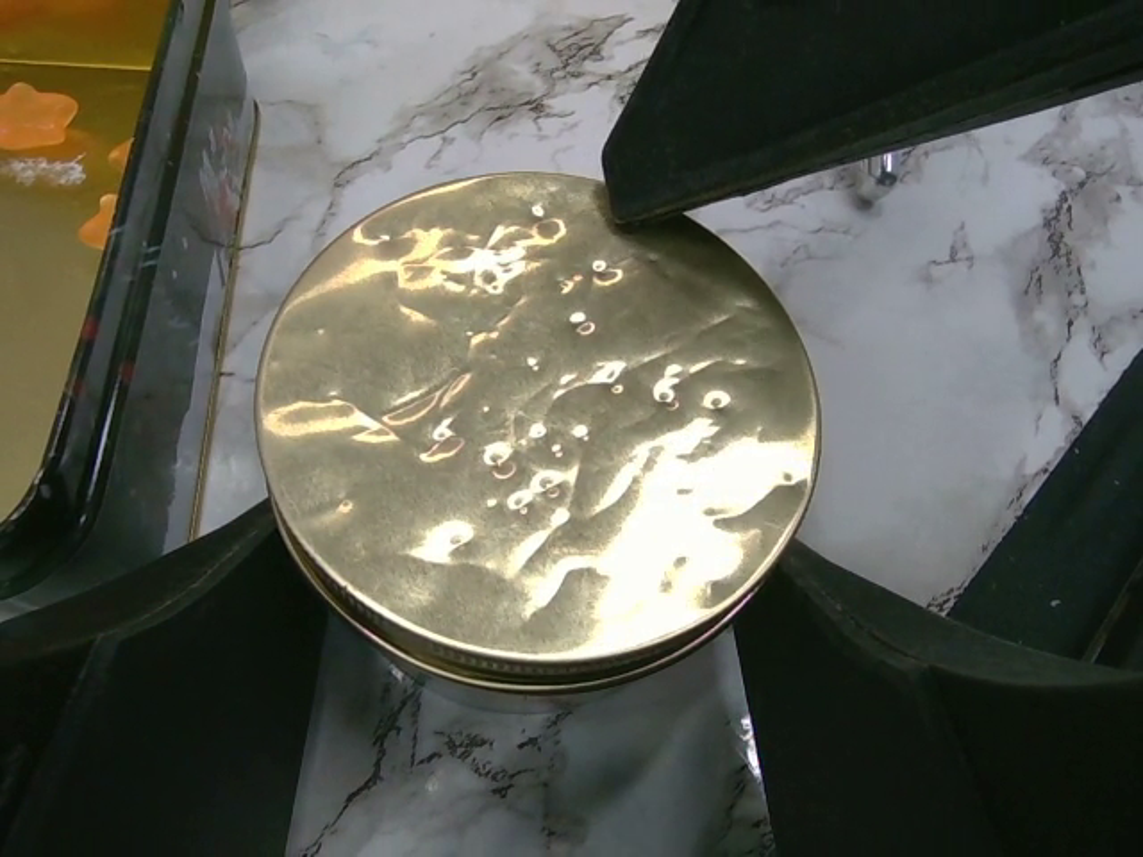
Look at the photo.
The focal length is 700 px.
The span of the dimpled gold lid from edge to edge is eighty millimetres.
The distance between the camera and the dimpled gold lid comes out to one hundred millimetres.
